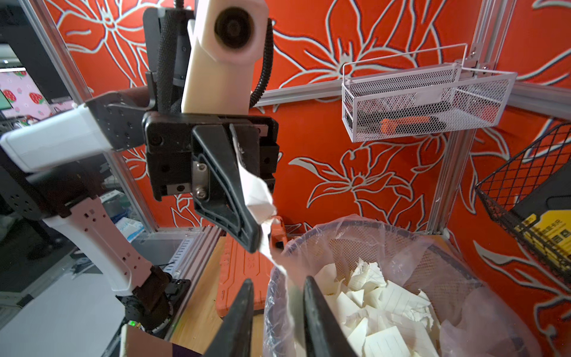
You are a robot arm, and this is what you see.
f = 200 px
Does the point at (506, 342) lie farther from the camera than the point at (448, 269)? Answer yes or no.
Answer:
no
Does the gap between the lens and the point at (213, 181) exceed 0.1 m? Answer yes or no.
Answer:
yes
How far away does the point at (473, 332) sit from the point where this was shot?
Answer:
The z-distance from the camera to the point at (473, 332) is 0.197 m.
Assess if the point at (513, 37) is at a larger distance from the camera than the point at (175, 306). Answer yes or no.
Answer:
no
